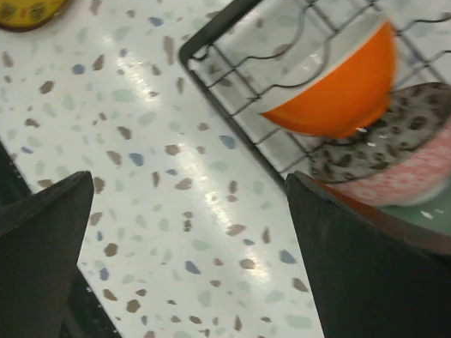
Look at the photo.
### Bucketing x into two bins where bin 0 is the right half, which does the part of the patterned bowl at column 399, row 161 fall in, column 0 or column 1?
column 0

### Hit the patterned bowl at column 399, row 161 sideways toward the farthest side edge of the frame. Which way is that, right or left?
left

